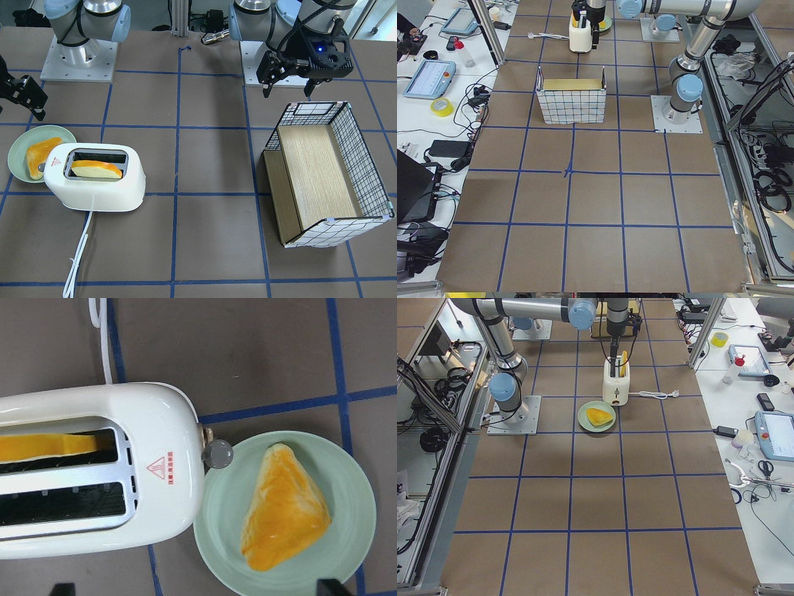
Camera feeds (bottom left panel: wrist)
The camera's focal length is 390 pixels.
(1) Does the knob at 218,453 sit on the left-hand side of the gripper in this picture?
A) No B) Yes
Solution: A
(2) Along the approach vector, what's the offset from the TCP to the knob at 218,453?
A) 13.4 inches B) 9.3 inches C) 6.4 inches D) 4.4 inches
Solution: C
